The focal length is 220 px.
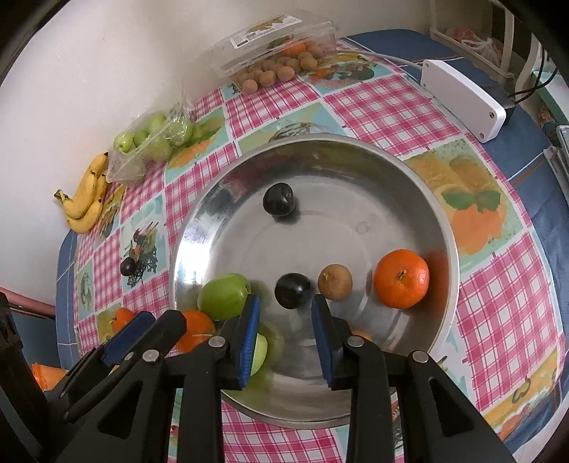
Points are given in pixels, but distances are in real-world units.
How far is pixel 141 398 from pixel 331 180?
19.4cm

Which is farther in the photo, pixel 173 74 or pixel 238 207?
pixel 173 74

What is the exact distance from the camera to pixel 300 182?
0.636 feet

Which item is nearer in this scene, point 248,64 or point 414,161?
point 414,161

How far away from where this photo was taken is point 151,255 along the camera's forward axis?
0.809ft

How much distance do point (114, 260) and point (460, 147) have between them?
0.49m

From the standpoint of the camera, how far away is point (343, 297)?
0.472ft

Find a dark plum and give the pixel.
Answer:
(292, 290)

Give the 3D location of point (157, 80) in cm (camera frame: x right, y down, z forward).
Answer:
(-23.3, -30.4, 26.6)

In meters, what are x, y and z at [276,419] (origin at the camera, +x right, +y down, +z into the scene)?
(-0.005, 0.121, 0.116)

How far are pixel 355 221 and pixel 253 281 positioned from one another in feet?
0.33

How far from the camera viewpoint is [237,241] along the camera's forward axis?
20.3cm

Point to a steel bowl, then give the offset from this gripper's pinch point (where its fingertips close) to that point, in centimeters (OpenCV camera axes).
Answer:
[409, 170], offset (9.1, -9.0, 0.4)

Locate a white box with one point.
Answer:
(462, 98)

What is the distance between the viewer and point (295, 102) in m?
0.23

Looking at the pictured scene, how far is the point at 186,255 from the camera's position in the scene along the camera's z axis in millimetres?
191

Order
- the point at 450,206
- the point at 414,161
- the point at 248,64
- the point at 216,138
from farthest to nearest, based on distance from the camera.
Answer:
the point at 216,138
the point at 248,64
the point at 414,161
the point at 450,206

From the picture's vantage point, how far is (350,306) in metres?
0.15

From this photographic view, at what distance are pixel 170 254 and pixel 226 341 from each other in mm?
192

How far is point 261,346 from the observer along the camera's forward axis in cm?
14.8
